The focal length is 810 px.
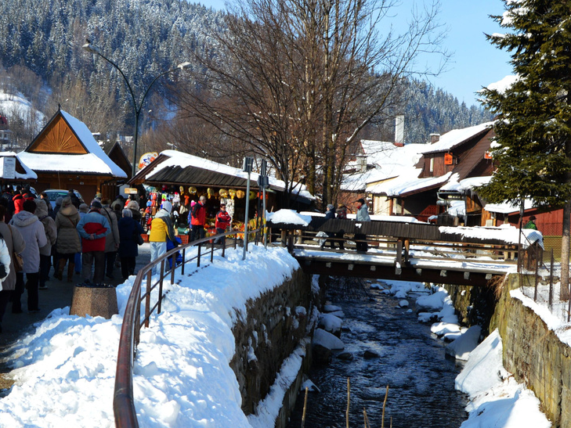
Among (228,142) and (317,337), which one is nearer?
(317,337)

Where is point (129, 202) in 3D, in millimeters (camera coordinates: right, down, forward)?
(-3215, -236, 16719)

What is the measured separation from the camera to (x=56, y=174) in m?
44.1

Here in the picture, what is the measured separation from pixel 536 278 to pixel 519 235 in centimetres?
584

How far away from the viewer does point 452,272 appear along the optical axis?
2350 centimetres

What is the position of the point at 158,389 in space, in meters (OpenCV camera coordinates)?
(-0.99, 1.36, 6.20)

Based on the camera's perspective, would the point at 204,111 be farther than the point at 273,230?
Yes

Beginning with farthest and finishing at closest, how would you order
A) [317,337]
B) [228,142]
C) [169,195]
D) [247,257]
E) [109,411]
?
[228,142] > [169,195] > [317,337] > [247,257] > [109,411]

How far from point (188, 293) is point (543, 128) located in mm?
16887

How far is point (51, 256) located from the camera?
14649mm

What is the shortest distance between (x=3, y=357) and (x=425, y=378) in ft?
46.3

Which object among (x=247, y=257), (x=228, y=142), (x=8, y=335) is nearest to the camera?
(x=8, y=335)

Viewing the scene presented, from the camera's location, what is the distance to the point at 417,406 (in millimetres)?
17780

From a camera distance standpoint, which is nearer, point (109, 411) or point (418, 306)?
point (109, 411)

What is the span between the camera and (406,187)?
55486 millimetres

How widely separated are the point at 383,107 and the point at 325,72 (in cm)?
346

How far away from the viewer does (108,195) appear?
4871 cm

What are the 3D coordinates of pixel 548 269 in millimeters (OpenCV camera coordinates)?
(6759, 1450, 21165)

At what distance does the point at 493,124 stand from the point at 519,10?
5.82 m

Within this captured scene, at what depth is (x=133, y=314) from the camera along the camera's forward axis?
20.0ft

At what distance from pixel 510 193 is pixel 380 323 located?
7228 mm

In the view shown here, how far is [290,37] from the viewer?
33.0 m

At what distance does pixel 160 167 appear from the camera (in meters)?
33.6
